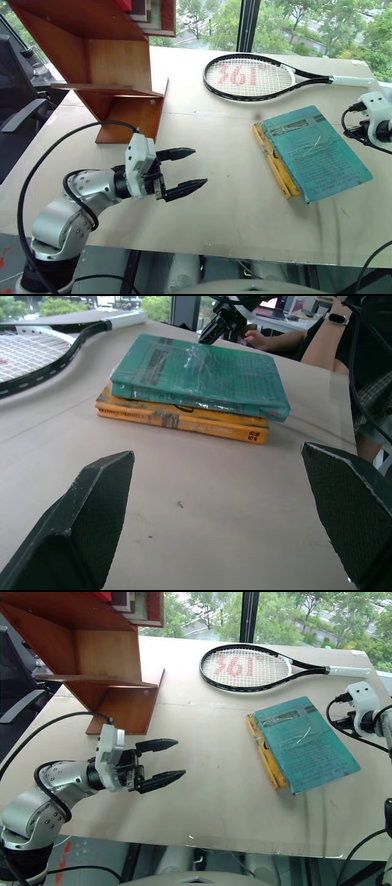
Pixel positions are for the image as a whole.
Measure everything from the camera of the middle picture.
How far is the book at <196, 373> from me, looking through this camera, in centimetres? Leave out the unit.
32.4
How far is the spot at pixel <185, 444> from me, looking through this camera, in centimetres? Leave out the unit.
27.5
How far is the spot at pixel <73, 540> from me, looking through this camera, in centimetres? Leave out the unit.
5.7
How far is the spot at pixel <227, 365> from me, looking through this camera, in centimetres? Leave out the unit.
35.7
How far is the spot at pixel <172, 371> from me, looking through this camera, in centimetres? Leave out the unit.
31.7
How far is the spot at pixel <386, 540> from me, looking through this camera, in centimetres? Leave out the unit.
5.6
